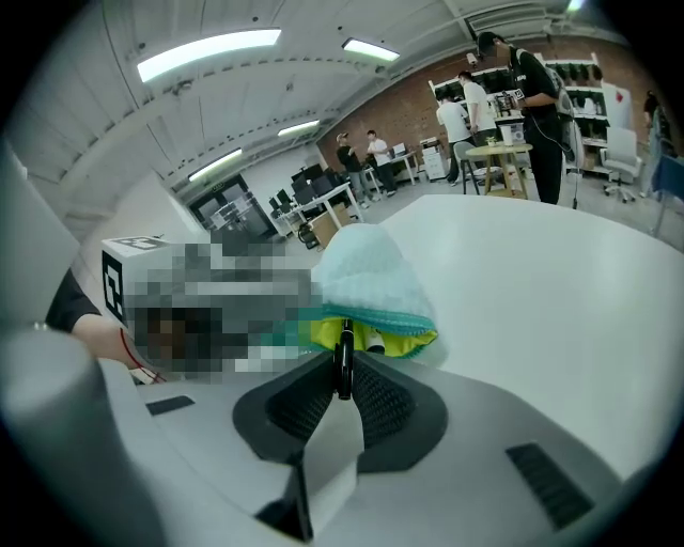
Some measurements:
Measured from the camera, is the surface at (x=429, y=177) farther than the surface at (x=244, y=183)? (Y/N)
N.
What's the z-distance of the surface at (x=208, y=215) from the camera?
12.9 feet.
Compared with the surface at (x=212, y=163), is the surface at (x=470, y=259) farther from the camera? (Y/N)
N.
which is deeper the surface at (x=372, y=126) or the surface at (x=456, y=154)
The surface at (x=372, y=126).
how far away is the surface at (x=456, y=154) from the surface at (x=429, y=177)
7.1 feet.
